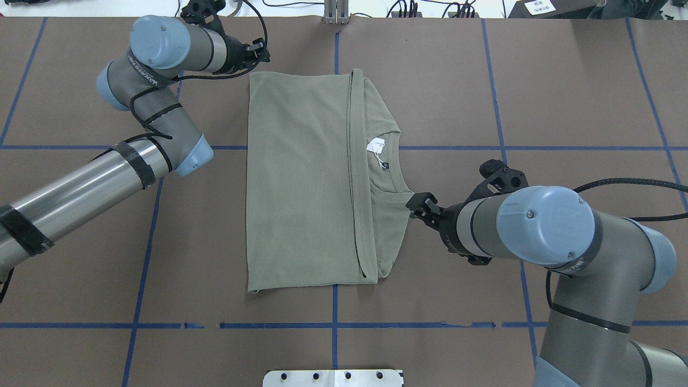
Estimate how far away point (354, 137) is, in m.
0.90
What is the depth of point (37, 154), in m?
0.89
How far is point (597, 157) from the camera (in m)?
0.90
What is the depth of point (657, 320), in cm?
76.8
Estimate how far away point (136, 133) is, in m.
0.91
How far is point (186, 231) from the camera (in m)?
0.82
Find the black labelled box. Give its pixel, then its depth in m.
(534, 9), 1.100 m
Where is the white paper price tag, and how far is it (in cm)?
(376, 145), 89.7 cm
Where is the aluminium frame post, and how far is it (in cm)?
(336, 12), 99.1 cm
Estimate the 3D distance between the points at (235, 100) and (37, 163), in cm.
47.1
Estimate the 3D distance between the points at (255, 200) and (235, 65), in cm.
28.5
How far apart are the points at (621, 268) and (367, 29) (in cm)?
86.0
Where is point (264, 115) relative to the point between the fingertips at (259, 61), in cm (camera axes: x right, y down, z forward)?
0.3, 11.7, 4.4
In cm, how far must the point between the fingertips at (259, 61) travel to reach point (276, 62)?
12.7
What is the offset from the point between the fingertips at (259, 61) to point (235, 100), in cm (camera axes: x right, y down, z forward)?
-7.8, 7.3, 7.6
